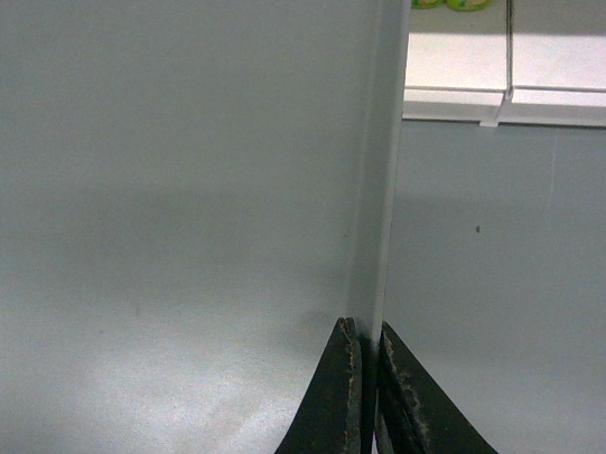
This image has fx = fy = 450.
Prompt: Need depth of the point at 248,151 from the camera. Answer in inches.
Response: Roughly 4.8 in.

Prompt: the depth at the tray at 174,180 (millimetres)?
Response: Roughly 123 mm from the viewpoint.

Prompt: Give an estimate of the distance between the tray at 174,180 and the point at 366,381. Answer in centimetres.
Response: Roughly 7.4 cm.

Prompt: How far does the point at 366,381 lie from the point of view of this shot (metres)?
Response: I'd say 0.085 m.

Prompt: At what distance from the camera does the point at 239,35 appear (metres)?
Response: About 0.132 m.

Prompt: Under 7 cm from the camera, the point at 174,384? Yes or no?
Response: no

